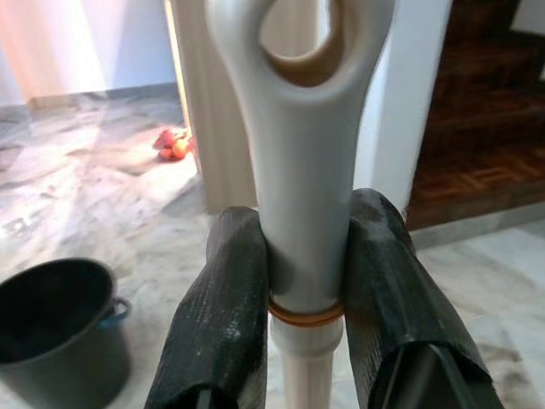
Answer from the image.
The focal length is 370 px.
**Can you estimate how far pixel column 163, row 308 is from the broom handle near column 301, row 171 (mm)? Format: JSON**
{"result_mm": 1084}

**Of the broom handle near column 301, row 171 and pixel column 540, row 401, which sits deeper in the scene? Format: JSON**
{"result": "pixel column 540, row 401"}

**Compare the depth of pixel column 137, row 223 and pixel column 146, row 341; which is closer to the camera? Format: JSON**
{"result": "pixel column 146, row 341"}

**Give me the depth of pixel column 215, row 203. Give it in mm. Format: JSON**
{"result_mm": 1429}

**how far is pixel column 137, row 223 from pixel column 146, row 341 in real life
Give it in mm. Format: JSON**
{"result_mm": 574}

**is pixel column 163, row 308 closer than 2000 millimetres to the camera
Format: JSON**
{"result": true}

